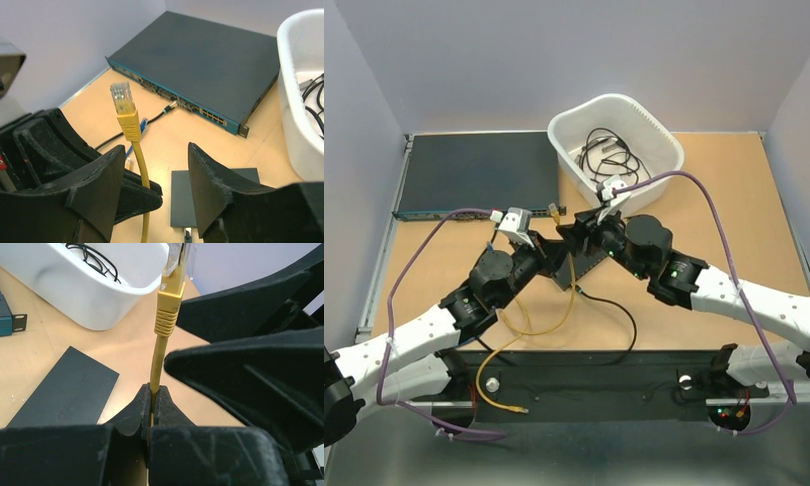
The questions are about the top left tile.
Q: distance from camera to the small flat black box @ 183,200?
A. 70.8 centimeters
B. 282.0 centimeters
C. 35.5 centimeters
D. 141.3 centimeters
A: C.
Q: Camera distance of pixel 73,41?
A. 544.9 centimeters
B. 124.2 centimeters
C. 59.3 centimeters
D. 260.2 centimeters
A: C.
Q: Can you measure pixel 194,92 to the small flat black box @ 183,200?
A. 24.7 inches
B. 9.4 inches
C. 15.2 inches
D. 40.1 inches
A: B.
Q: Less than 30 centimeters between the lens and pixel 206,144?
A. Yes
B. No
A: B.
